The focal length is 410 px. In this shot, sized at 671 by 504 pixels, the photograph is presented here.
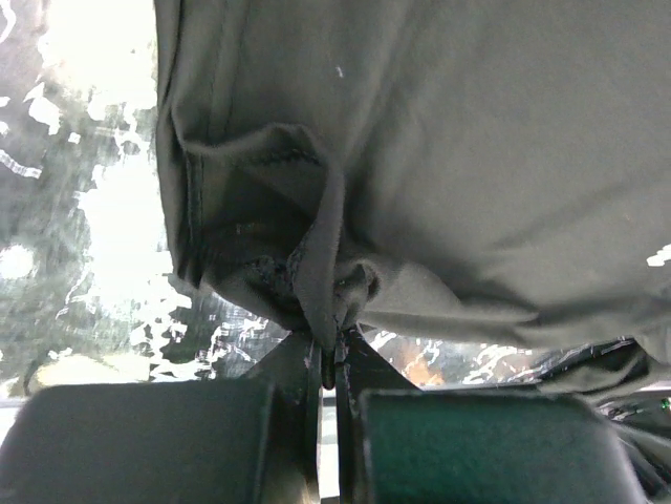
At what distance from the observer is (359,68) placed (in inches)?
4.75

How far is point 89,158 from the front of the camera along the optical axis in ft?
0.418

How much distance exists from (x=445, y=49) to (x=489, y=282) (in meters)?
0.150

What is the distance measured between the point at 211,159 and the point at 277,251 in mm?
44

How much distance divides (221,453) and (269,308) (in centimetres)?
11.6

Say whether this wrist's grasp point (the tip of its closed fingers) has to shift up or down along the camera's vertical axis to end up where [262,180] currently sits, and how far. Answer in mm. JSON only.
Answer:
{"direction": "up", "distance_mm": 46}

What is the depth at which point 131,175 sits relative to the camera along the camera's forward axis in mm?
135

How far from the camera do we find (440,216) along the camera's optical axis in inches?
7.18

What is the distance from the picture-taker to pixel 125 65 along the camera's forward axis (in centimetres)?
10.8

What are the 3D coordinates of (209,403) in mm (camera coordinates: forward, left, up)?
(33, 10, -12)

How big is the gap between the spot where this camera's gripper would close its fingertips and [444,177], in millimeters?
69

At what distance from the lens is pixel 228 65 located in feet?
0.369

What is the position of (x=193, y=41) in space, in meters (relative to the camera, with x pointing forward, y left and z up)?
(0.105, 0.037, 0.055)

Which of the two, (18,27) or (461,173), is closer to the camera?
(18,27)

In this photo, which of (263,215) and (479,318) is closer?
(263,215)

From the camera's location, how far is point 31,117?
0.114 meters

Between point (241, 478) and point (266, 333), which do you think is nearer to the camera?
point (241, 478)

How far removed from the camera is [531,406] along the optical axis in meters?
0.036

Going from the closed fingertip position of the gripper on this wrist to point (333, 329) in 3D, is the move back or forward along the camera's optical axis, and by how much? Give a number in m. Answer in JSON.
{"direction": "back", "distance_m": 0.036}

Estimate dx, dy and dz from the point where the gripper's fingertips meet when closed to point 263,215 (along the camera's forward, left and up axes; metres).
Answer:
(0.009, 0.026, 0.035)

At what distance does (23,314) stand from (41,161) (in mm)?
97

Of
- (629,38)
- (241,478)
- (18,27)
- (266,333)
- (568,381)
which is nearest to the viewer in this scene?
(241,478)

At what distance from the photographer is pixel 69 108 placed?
0.114 m

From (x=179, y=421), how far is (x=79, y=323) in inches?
8.01

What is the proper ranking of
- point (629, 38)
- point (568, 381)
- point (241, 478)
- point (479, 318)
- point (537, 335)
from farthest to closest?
point (568, 381) > point (537, 335) > point (479, 318) > point (629, 38) > point (241, 478)

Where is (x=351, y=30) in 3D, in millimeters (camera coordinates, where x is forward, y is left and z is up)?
(111, -4, 62)

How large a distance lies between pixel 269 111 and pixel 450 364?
0.270m
